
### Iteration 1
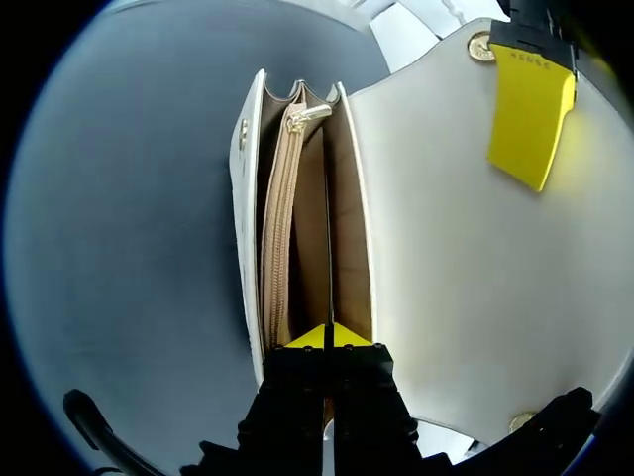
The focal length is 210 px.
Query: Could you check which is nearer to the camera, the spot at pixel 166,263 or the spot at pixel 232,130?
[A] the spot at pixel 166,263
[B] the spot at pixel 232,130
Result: A
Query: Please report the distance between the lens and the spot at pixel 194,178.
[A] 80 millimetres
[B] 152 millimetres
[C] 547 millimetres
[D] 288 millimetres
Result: B
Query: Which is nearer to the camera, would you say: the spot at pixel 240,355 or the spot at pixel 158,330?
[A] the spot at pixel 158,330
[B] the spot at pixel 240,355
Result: A
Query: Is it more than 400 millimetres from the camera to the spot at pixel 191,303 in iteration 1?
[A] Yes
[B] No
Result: B

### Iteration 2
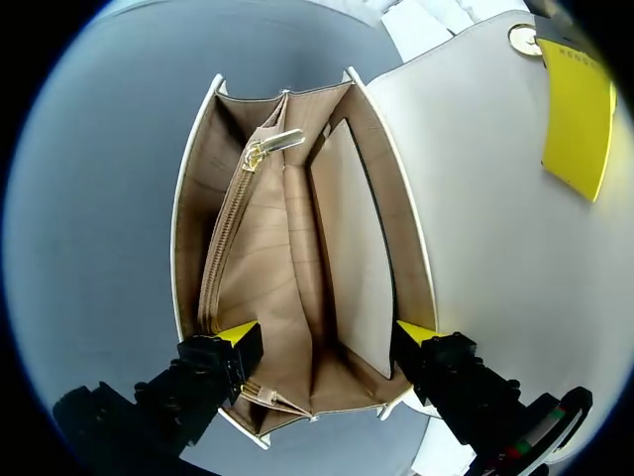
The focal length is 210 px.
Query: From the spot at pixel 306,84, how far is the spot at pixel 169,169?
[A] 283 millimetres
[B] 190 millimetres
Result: B
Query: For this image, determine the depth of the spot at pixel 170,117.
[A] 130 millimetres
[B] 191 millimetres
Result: A
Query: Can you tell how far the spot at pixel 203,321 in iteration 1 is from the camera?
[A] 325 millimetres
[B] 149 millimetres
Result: B

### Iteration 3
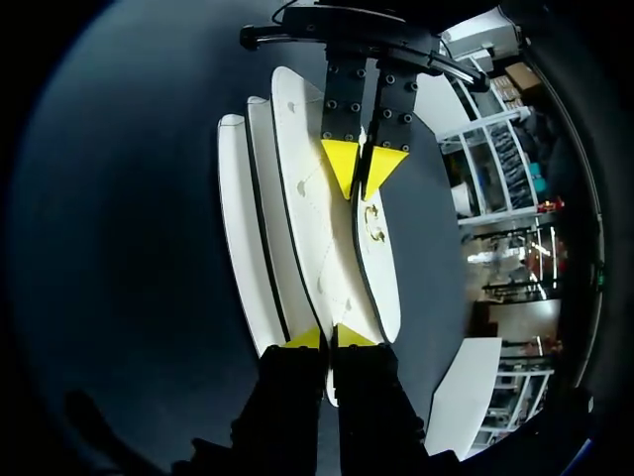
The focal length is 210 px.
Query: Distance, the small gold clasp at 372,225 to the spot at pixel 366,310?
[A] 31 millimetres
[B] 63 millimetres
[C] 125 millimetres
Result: B
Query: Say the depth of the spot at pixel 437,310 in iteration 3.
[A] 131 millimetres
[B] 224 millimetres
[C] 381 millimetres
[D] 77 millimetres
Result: C

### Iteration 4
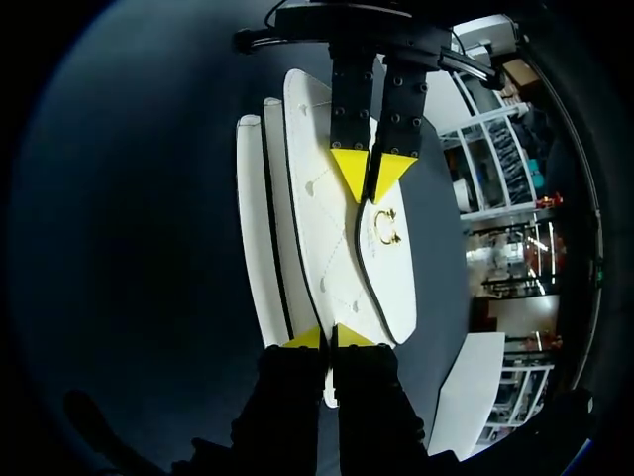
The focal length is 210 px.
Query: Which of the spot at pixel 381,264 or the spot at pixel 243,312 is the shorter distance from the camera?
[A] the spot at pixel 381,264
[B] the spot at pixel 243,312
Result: B
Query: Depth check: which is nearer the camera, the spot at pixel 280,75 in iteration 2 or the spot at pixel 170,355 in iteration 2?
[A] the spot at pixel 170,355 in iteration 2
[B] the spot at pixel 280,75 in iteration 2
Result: A

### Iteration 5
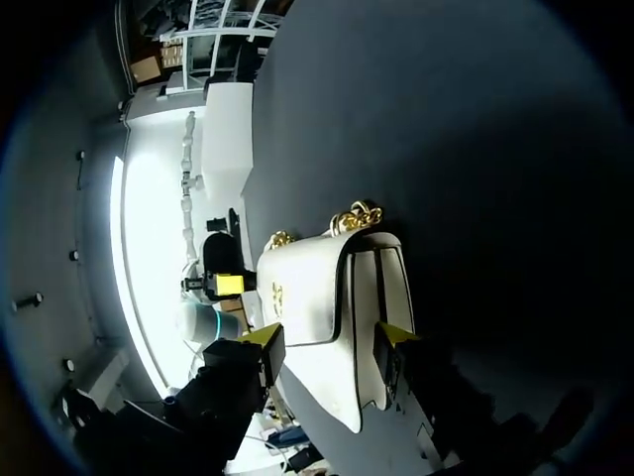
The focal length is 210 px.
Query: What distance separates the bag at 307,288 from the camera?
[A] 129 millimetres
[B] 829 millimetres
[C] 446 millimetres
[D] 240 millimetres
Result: A
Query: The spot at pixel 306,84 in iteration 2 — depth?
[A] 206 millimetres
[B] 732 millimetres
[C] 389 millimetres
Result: A
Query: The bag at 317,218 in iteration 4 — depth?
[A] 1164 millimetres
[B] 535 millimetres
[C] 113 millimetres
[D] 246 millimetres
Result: C
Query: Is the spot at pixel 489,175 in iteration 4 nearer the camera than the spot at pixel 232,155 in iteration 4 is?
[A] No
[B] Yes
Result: A
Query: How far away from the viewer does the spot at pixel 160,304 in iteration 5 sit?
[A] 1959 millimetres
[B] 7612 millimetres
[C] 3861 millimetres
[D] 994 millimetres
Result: A
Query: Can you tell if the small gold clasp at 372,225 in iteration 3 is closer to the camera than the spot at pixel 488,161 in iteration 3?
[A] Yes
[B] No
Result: A
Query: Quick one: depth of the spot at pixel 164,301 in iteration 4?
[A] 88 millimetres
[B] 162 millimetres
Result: A
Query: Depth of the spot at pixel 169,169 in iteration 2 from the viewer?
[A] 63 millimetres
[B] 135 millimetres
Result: B
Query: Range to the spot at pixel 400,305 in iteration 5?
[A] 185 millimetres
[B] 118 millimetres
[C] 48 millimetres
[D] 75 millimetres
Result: B
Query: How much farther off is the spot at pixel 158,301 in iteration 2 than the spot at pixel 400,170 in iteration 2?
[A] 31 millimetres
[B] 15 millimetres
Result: A
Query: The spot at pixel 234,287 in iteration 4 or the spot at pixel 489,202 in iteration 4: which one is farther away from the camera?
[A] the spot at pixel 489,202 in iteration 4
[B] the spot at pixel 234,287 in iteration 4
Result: A
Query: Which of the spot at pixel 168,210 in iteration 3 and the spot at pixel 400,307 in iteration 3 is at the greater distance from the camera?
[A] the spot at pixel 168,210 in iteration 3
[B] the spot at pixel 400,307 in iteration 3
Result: B
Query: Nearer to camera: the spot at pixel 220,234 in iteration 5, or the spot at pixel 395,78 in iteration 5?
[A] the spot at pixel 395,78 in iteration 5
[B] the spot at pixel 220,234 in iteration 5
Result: A
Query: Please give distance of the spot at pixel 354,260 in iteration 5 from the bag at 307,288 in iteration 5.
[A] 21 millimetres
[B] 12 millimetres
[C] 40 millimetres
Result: C
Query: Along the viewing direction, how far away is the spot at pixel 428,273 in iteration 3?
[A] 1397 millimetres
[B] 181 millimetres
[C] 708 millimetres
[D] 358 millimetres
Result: D
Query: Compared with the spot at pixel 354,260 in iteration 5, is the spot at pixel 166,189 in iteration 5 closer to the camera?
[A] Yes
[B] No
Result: B
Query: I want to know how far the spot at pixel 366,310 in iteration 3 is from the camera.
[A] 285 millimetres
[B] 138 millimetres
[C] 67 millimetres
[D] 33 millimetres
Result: B
